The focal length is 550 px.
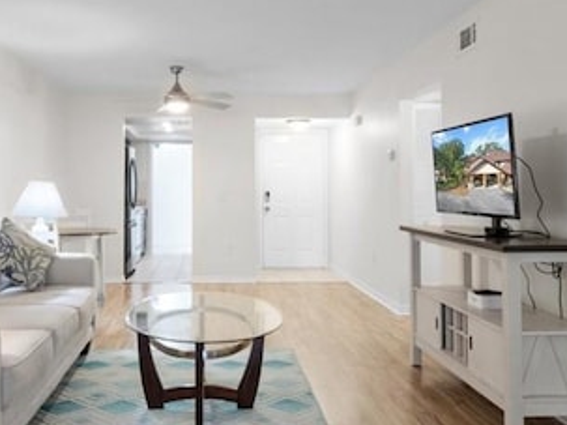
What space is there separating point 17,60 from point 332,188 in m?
4.58

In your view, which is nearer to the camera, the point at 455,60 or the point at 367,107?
the point at 455,60

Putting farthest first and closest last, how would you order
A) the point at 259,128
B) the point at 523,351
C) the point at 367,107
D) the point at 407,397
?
the point at 259,128, the point at 367,107, the point at 407,397, the point at 523,351

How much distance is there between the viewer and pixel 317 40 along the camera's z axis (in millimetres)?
4425

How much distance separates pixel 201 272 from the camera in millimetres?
6805

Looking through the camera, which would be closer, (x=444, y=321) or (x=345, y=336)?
(x=444, y=321)

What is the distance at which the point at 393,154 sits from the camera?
5300 mm

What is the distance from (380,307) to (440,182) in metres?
2.35

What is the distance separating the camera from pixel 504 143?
278 cm

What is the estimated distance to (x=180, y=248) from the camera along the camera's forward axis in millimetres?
10326

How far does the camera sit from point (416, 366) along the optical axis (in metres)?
3.71

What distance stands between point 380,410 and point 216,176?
14.0 ft

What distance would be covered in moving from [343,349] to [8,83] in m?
3.53

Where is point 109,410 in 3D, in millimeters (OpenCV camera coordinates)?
(-912, 1027, 2804)

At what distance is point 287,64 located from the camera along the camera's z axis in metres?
5.20

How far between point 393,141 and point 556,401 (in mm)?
3051

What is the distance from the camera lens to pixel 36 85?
523 cm

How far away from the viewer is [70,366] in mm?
3080

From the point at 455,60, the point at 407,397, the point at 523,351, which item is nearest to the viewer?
the point at 523,351

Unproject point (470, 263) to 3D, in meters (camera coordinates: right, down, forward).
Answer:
(1.15, 0.31, 3.61)

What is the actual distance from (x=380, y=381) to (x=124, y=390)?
1.52 m

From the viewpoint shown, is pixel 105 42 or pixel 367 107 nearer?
pixel 105 42

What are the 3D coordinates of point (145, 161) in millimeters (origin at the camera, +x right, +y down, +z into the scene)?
(-2502, -910, 9598)
